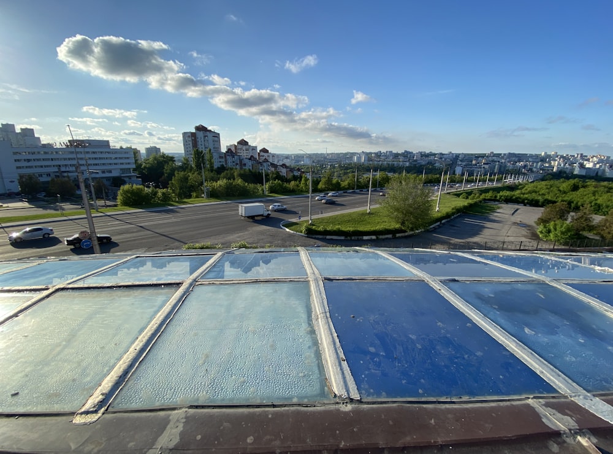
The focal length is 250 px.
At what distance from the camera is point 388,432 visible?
1.94 metres

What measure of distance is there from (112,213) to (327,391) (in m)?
39.2

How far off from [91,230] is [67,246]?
8.84m

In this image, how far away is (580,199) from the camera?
58.9 metres

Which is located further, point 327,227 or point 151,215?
point 151,215

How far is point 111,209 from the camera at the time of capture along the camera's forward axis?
113ft

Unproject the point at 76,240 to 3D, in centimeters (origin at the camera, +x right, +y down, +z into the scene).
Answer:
(-1828, 105, 2025)

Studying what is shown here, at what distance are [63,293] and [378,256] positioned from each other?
6482 millimetres

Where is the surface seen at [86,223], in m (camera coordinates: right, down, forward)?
(-24.08, -0.37, 27.78)

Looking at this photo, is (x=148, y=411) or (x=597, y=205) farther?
(x=597, y=205)

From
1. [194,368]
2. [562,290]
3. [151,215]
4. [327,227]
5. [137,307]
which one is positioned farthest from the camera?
[151,215]

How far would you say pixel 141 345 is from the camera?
294 cm

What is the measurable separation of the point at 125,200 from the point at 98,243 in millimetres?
19243

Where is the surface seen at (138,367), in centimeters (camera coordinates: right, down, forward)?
(-177, 148, 267)

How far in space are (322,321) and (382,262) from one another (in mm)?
3097

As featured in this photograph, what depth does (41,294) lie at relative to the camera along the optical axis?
4203 millimetres

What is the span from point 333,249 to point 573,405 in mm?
5570

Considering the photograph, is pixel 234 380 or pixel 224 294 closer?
pixel 234 380

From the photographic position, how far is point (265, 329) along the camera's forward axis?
3.31m

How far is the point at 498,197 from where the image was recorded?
216 ft

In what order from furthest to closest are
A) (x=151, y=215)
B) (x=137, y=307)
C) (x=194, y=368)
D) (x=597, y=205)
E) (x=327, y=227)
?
(x=597, y=205)
(x=151, y=215)
(x=327, y=227)
(x=137, y=307)
(x=194, y=368)

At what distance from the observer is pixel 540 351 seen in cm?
305

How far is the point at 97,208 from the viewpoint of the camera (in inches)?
1371
